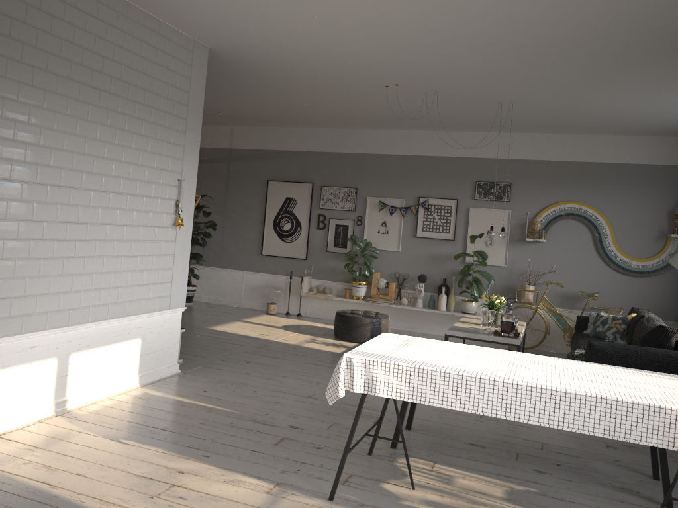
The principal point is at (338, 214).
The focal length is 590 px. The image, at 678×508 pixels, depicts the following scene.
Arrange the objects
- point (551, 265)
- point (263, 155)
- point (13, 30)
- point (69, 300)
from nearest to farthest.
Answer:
point (13, 30), point (69, 300), point (551, 265), point (263, 155)

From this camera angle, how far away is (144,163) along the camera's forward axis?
468cm

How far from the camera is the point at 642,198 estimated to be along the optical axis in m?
7.75

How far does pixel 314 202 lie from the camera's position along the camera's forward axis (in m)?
9.33

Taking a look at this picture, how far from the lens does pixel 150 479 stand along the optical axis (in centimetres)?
315

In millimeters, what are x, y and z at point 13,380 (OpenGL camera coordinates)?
(-2052, -1052, -3694)

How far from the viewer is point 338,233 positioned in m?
9.15

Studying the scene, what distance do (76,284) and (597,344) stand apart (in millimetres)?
4454

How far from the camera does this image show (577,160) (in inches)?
317

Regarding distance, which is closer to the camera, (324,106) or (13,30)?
(13,30)

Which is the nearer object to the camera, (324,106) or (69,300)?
(69,300)

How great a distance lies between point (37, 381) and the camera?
152 inches

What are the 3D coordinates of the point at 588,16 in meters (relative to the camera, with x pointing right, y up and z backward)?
(1.68, 1.33, -3.94)

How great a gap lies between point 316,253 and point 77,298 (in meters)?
5.37

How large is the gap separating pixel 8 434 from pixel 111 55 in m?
2.62

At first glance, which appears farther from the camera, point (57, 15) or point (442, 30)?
point (442, 30)

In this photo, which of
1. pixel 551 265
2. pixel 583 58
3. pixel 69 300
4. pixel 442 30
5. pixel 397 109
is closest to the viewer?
pixel 69 300

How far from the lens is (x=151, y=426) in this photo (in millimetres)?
3927

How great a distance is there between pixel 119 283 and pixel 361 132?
536 cm

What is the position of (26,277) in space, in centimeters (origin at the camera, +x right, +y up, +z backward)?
(-198, -40, -371)

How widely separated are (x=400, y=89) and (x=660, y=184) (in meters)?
3.90

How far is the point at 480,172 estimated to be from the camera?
27.8ft

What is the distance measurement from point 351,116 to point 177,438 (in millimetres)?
5332
